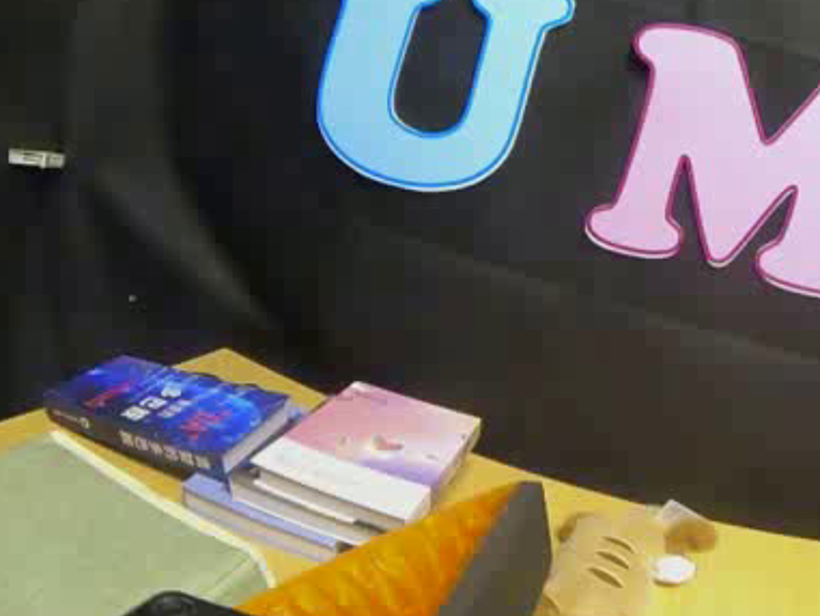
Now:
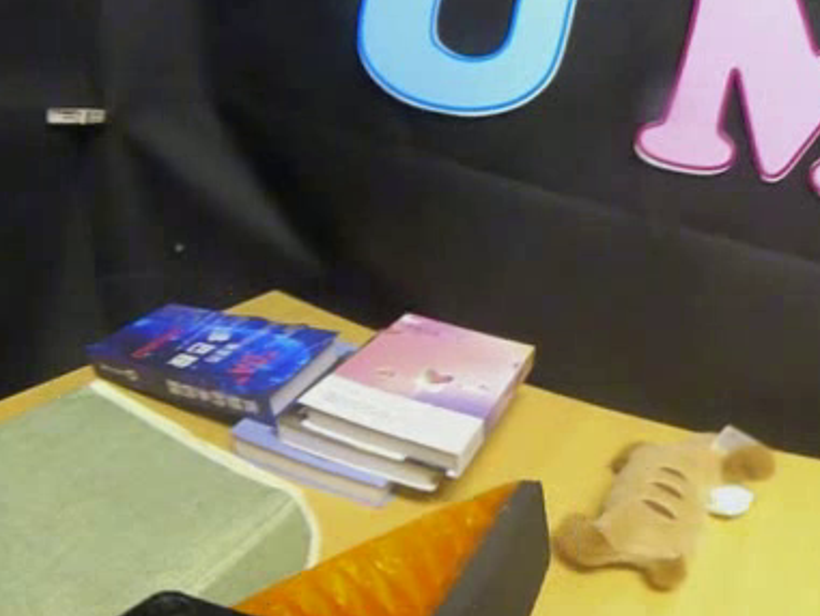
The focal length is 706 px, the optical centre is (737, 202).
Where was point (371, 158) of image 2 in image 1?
[326, 226]
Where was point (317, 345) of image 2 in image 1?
[268, 407]
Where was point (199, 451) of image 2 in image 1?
[155, 505]
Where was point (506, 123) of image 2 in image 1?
[460, 200]
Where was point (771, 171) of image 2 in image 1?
[717, 256]
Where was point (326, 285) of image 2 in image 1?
[276, 348]
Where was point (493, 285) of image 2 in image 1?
[440, 359]
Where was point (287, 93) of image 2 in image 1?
[246, 154]
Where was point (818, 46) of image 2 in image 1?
[766, 134]
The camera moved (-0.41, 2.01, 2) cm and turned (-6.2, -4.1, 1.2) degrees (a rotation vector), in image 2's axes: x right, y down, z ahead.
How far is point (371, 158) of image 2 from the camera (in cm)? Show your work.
Match in image 1: (326, 226)
Lens distortion: too large to triangulate
Estimated depth ≈ 87.7 cm
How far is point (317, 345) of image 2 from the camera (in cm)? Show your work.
Match in image 1: (268, 407)
Lens distortion: too large to triangulate
Estimated depth ≈ 65.6 cm
